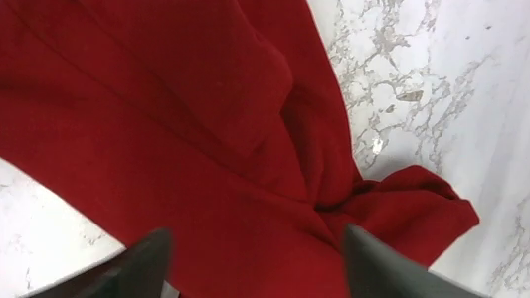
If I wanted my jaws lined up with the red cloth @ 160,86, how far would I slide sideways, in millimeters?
left by 56 millimeters
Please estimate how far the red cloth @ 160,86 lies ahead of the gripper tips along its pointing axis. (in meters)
0.112 meters
